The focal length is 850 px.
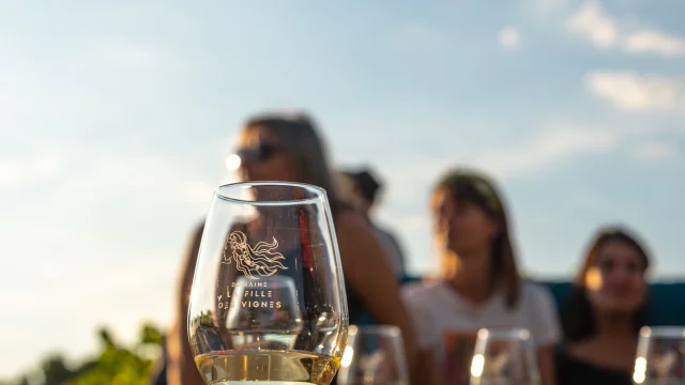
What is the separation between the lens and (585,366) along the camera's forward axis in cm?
416

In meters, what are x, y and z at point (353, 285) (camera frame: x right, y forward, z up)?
(0.04, 2.87, -0.31)

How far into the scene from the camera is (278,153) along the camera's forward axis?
2.59 meters

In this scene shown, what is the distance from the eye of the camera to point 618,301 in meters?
4.16

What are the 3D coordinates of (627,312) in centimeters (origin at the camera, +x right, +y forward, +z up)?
(141, 419, -59)

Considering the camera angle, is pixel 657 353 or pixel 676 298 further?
pixel 676 298

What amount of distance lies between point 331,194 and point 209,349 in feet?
6.63

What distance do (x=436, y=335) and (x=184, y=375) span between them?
2.17m

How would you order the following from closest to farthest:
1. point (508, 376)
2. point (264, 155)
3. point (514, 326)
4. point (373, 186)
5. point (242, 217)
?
point (242, 217) < point (508, 376) < point (264, 155) < point (514, 326) < point (373, 186)

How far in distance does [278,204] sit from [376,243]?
81.4 inches

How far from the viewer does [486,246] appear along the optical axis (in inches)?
163

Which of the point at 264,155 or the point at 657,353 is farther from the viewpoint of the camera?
the point at 264,155

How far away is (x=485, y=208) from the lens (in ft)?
13.4

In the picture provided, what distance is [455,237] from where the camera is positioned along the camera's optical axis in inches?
155

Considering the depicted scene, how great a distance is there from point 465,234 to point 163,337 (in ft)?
5.14

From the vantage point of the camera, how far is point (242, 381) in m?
0.83

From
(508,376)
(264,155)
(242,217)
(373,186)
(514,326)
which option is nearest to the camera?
(242,217)

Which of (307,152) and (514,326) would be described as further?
(514,326)

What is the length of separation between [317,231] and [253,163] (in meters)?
1.61

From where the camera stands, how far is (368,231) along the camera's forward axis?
9.41 ft

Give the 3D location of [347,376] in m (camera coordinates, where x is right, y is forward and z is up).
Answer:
(0.01, 1.65, -0.36)

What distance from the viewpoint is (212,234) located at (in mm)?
845

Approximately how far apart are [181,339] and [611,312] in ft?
9.24
